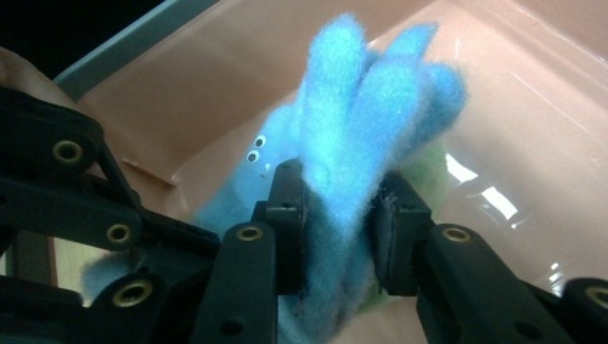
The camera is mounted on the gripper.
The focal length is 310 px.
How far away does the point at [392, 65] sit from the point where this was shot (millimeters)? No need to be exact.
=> 68
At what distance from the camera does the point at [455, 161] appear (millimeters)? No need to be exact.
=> 161
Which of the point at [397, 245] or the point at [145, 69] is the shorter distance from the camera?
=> point at [397, 245]
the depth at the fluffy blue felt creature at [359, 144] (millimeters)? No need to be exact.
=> 73
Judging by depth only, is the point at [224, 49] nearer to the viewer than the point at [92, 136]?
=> no
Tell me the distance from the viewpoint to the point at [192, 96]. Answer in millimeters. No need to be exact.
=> 174
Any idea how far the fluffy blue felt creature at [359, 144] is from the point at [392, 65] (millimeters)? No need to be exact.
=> 19
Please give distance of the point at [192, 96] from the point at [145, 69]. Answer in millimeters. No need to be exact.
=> 29
